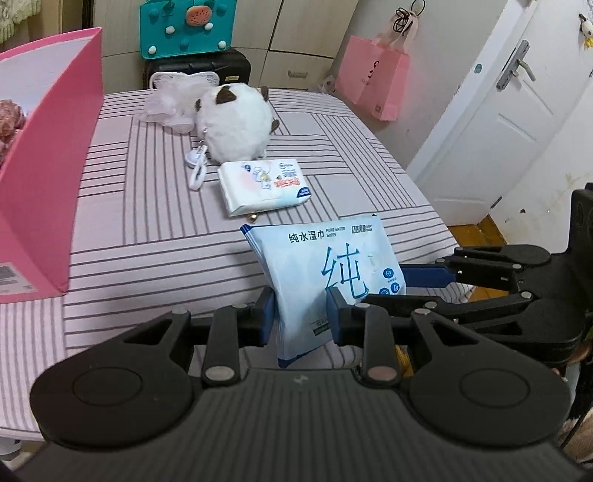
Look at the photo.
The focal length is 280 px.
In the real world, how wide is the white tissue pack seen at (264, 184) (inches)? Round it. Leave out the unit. 2
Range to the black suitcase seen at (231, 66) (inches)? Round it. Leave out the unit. 30
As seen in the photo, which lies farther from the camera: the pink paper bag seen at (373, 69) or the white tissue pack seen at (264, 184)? pink paper bag
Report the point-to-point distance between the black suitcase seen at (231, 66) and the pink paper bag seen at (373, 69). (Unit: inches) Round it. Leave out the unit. 20
